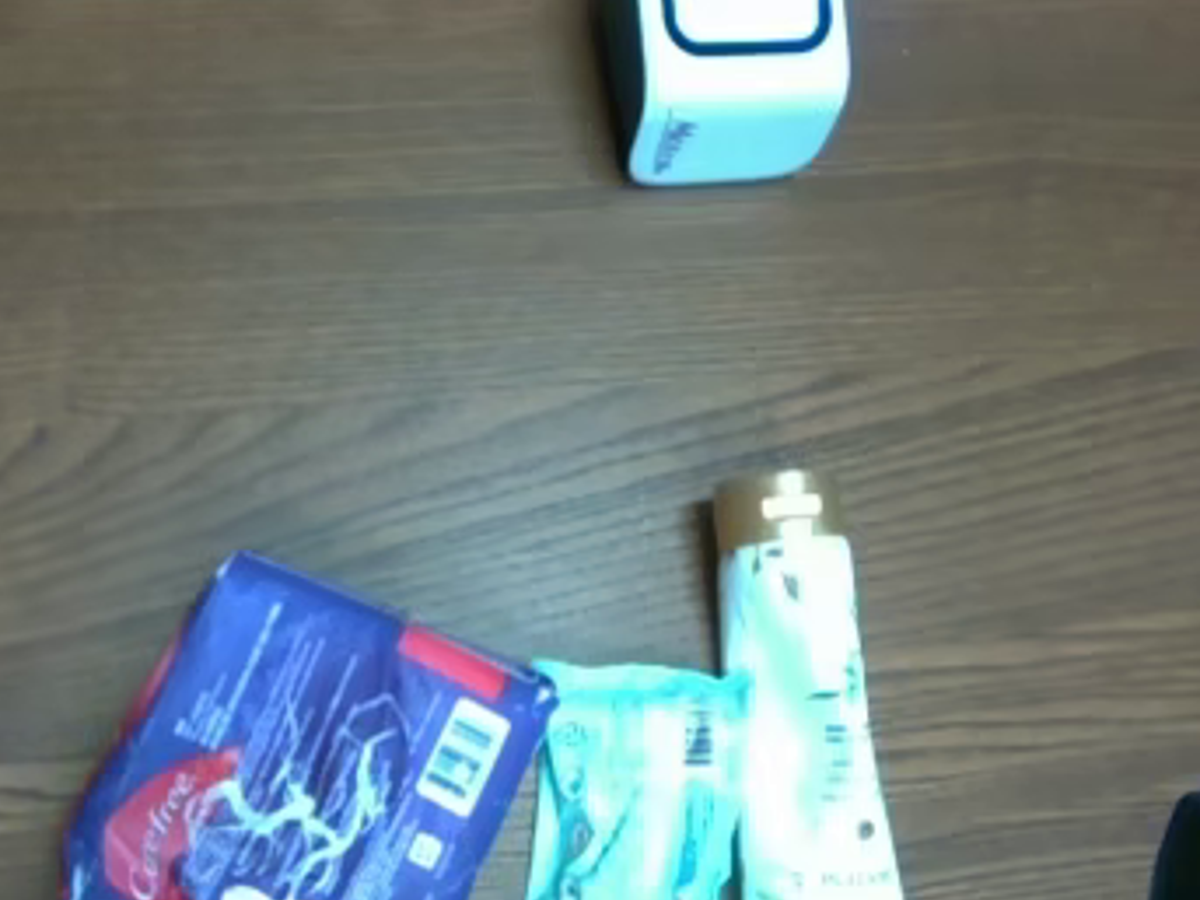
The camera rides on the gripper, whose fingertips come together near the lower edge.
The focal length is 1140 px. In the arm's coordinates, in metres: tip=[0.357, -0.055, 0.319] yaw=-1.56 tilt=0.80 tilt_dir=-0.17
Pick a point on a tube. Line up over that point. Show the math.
Tube: pixel (823, 891)
Spot straight below the gripper: (363, 845)
Gap right in the image ≈ 0.159 m
Gap up in the image ≈ -0.013 m
Image right, in the arm's axes = (cos(yaw), sin(yaw)) = (cos(-1.56), sin(-1.56)) = (0.011, -1.000)
Image up, in the arm's axes = (-sin(yaw), cos(yaw)) = (1.000, 0.011)
Move = gap right * image right + gap up * image up = 0.159 * (0.011, -1.000) + (-0.013) * (1.000, 0.011) = (-0.011, -0.159) m
Target = tip + move = (0.357, -0.055) + (-0.011, -0.159) = (0.346, -0.214) m
Distance to move = sqrt((-0.011)^2 + (-0.159)^2) = 0.159 m
Lined up before moving (within 0.02 m)? 0.159 >= 0.02, so no
